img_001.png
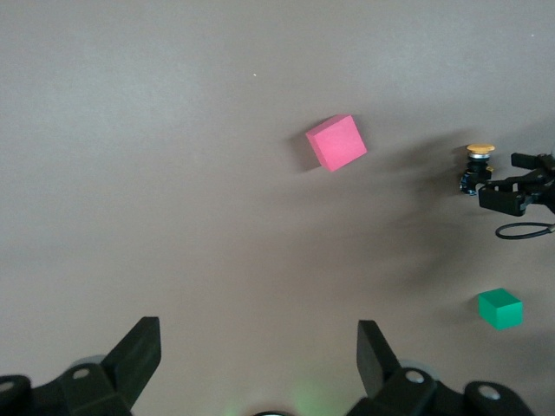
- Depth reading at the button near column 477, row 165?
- Around 0.540 m.
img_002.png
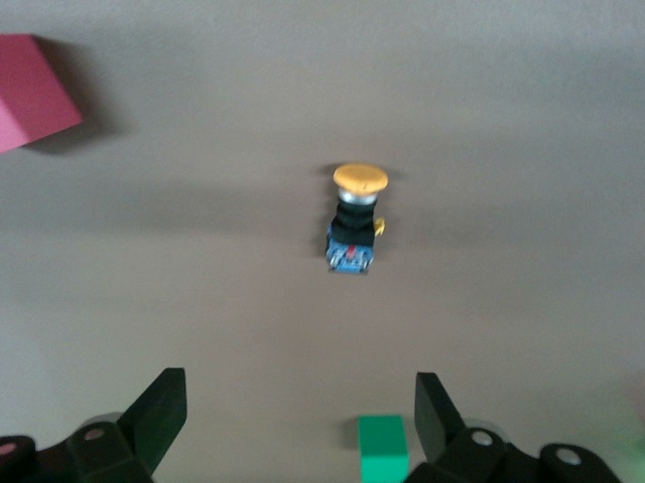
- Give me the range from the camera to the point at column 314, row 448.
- It's 0.468 m away.
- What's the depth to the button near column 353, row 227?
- The button near column 353, row 227 sits about 0.292 m away.
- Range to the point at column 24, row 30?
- It's roughly 0.252 m from the lens.
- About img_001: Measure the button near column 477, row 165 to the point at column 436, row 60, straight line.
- Straight line: 0.180 m.
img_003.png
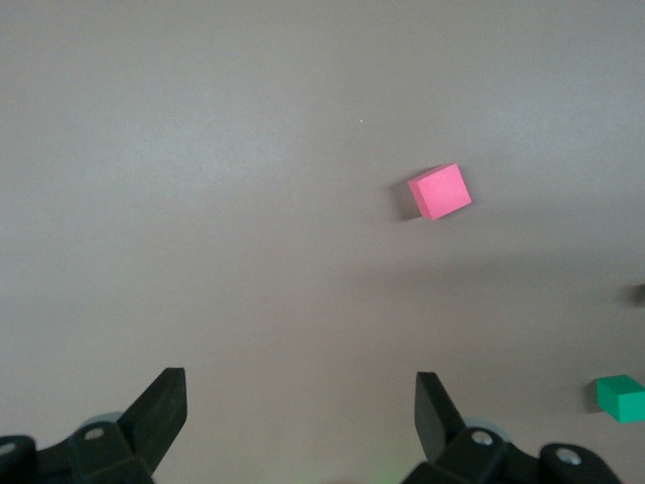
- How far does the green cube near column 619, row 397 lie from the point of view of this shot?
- Around 0.600 m.
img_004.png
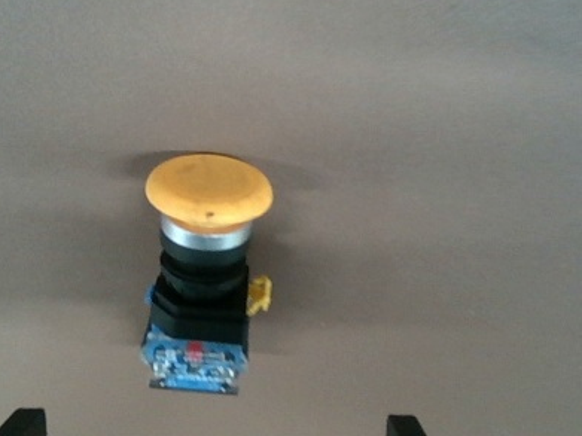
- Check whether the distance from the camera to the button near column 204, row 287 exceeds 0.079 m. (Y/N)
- Y
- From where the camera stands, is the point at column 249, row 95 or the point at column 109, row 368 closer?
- The point at column 249, row 95.
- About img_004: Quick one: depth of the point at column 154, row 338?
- Depth: 0.193 m.
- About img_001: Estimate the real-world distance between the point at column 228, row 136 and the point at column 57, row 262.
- Roughly 0.344 m.
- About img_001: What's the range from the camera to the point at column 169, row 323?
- 0.593 m from the camera.
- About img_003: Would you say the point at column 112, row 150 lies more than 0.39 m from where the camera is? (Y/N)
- Y
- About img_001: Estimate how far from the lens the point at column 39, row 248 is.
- Estimated at 0.530 m.
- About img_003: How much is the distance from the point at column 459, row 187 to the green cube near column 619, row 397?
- That's roughly 0.420 m.
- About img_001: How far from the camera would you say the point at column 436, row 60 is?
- About 0.513 m from the camera.
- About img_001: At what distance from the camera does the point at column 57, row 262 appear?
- It's roughly 0.540 m from the lens.
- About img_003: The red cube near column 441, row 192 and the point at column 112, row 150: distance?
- 0.490 m
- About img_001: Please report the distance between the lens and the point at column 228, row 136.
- The depth is 0.512 m.
